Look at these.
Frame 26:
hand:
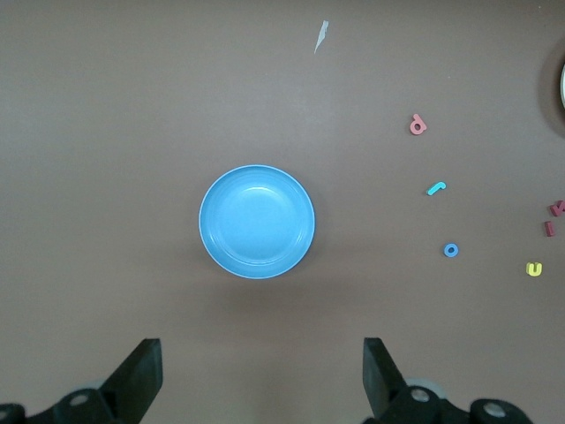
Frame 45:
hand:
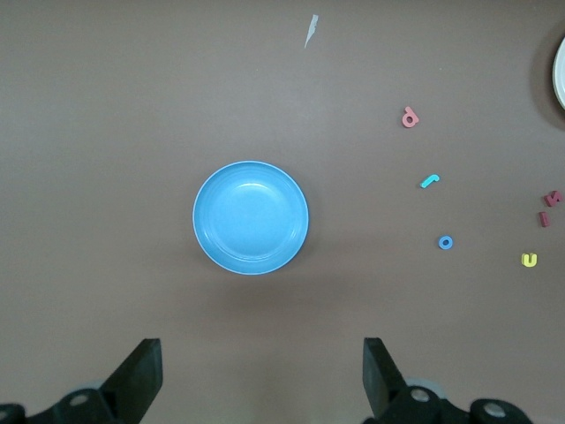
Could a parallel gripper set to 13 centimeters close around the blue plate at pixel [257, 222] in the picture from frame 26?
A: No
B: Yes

A

